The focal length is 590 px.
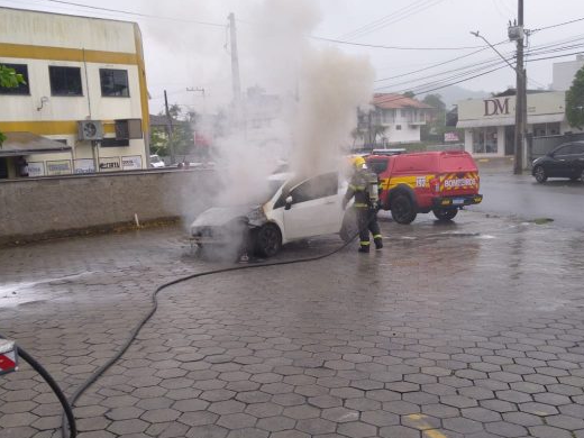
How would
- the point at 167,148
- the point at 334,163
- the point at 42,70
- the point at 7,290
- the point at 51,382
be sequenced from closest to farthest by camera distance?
the point at 51,382 < the point at 7,290 < the point at 334,163 < the point at 42,70 < the point at 167,148

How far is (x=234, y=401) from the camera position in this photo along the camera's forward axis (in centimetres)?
447

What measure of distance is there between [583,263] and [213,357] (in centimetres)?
660

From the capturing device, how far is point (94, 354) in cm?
578

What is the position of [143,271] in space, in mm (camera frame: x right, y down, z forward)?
(-2614, 919, 10374)

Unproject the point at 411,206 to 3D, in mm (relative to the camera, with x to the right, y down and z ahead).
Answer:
(2993, -316, 14974)

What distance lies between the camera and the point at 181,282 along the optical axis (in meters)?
9.13

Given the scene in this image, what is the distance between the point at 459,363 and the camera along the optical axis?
5.12 m

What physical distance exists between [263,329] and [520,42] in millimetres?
29648

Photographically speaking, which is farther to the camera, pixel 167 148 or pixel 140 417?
pixel 167 148

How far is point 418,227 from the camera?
1466 cm

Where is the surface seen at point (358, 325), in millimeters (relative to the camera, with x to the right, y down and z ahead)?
(721, 1150, 6401)

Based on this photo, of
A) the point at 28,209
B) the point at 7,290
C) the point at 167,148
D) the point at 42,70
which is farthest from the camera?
the point at 167,148

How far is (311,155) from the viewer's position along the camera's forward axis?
12.1 m

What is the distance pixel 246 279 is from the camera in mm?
9218

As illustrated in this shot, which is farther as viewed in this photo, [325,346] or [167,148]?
[167,148]

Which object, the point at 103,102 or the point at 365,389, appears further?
the point at 103,102

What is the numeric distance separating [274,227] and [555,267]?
4808mm

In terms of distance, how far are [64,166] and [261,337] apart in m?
24.4

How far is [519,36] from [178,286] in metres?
28.1

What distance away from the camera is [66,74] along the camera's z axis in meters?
28.1

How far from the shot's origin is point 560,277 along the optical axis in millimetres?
8384

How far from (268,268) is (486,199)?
12.3 m
